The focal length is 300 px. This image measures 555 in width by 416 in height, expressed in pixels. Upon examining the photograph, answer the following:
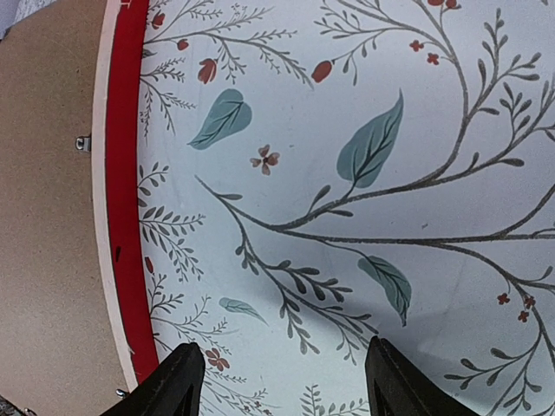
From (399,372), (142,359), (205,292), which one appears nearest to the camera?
(399,372)

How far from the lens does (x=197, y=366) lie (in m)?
0.096

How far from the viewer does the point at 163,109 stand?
0.131 meters

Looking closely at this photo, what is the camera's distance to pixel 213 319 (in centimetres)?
13.0

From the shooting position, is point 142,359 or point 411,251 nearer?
point 411,251

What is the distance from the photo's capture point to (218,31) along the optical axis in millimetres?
111

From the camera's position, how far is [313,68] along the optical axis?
94mm

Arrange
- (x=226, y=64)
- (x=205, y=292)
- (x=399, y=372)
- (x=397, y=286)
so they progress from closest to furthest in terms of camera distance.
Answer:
(x=399, y=372), (x=397, y=286), (x=226, y=64), (x=205, y=292)

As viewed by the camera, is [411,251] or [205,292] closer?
[411,251]

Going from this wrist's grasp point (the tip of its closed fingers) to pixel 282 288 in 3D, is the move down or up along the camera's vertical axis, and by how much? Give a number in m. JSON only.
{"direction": "up", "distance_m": 0.021}

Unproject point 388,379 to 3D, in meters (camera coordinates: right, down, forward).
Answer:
(0.033, 0.052, 0.074)

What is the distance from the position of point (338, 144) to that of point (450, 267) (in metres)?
0.053

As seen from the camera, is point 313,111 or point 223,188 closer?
point 313,111

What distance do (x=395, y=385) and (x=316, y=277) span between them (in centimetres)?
4.7

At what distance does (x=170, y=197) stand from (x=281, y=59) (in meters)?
0.080

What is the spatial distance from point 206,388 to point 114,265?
3.41 inches

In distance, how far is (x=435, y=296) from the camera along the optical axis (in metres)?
0.083

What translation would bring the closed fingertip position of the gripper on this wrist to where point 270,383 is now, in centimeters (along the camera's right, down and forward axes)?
(-0.5, 2.9, 2.6)

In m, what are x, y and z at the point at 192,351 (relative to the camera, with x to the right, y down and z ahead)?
(-0.030, 0.051, 0.092)

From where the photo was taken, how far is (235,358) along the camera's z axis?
12.8 cm

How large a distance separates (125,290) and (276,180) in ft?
0.370

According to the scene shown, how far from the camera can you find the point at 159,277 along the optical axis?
0.147 metres

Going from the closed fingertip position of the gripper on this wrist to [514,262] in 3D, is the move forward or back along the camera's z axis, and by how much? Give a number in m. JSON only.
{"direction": "back", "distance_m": 0.024}

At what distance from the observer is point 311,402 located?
4.34 inches

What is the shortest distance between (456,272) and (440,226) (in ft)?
0.052

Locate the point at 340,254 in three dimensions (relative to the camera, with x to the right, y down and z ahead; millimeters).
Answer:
(21, 16, 97)

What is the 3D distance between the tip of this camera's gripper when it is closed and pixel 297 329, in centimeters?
1.7
